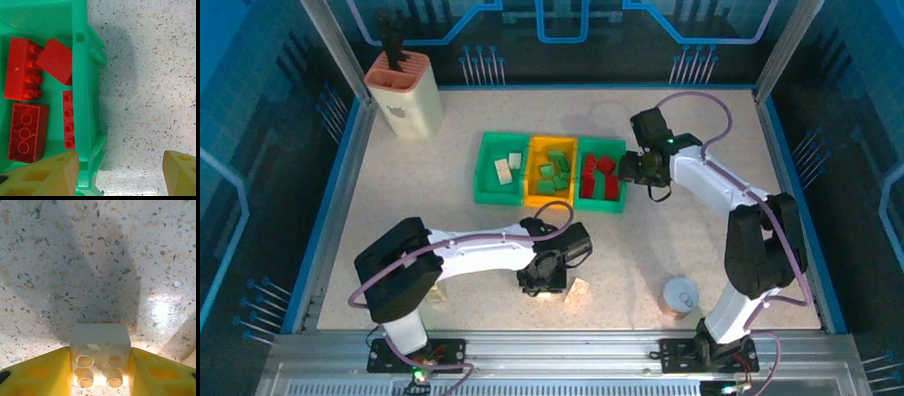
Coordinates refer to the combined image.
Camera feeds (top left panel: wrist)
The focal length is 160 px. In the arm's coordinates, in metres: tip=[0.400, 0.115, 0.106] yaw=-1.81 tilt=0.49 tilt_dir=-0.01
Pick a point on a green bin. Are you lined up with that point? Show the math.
Green bin: pixel (81, 73)
Spot straight below the gripper: (129, 131)
Error right in the picture ≈ -0.027 m
Error up in the picture ≈ 0.053 m
Picture right, in the arm's axes = (cos(yaw), sin(yaw)) = (cos(-1.81), sin(-1.81)) = (-0.237, -0.972)
Picture up, in the arm's axes = (-sin(yaw), cos(yaw)) = (0.972, -0.237)
Move = error right * picture right + error up * picture up = -0.027 * (-0.237, -0.972) + 0.053 * (0.972, -0.237) = (0.058, 0.014) m
Goal = tip + move = (0.400, 0.115) + (0.058, 0.014) = (0.458, 0.129) m
Length of the move = sqrt(0.058^2 + 0.014^2) = 0.060 m
Lined up (within 0.02 m)? 0.060 >= 0.02, so no
